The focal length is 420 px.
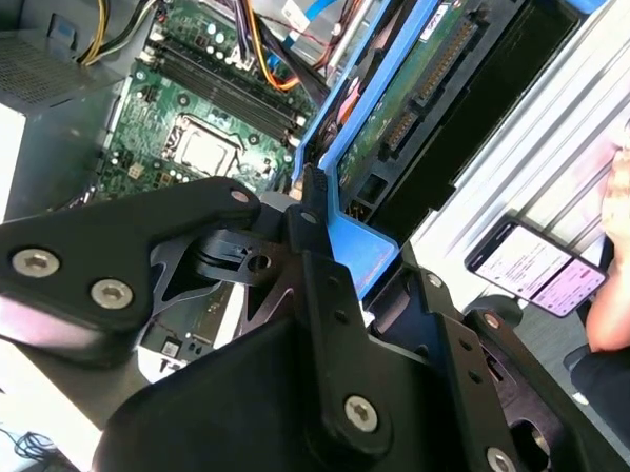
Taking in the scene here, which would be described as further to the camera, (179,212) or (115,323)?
(179,212)

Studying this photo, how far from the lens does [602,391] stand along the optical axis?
0.553 metres

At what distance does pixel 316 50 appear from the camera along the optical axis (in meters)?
0.335

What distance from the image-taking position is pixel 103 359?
0.067 metres

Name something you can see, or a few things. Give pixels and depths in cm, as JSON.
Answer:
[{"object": "lit screen", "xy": [534, 269], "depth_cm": 48.2}]

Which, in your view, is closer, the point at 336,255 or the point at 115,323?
the point at 115,323

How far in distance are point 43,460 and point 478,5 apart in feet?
8.098

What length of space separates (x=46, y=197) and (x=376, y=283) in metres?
0.342

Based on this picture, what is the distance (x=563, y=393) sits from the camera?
0.103 m

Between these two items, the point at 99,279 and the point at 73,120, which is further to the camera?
the point at 73,120

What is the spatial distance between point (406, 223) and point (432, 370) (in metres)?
0.058

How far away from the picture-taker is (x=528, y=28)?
4.29 inches

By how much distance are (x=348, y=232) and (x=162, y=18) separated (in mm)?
323

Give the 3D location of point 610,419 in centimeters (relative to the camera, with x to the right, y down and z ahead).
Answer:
(39.4, 24.5, 54.5)

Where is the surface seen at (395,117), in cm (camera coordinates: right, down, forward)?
(2.5, -3.7, 13.0)

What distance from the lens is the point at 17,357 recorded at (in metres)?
0.063

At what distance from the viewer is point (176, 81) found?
15.11 inches

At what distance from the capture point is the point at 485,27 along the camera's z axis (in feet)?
0.367
